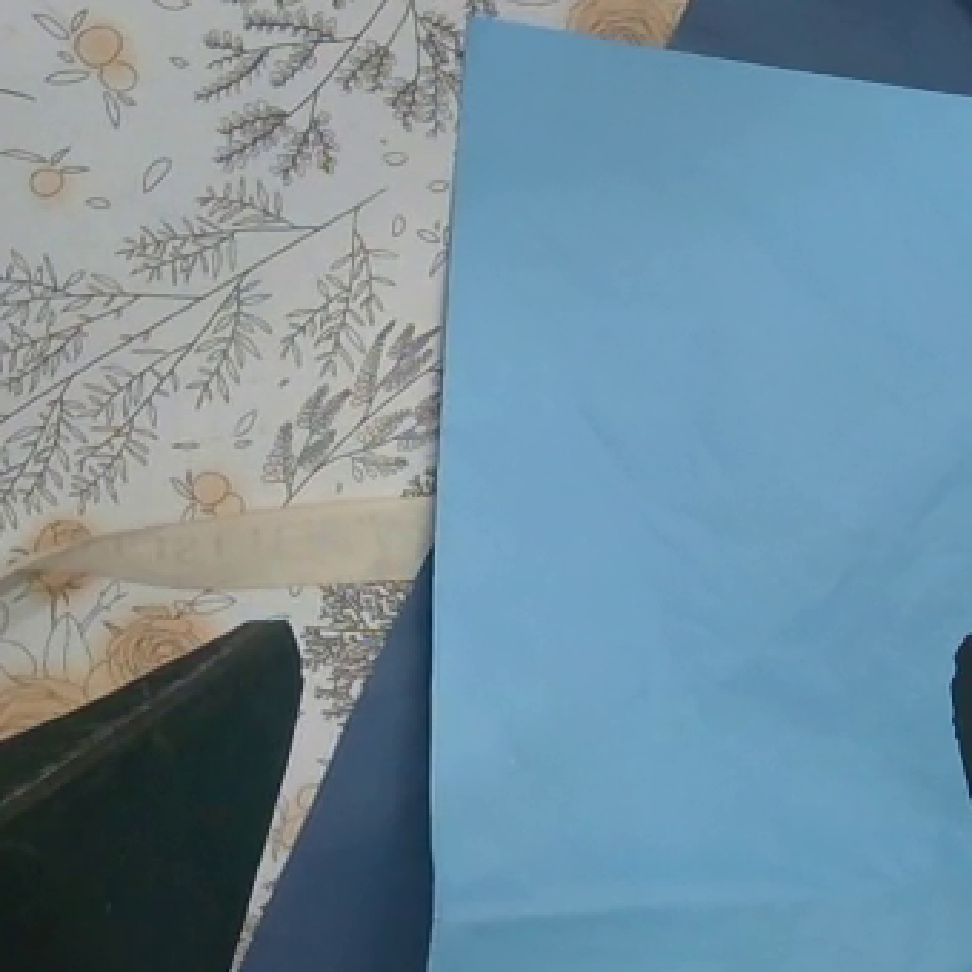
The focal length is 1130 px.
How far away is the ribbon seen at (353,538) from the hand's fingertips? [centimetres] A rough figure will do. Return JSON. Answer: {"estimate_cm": 21}
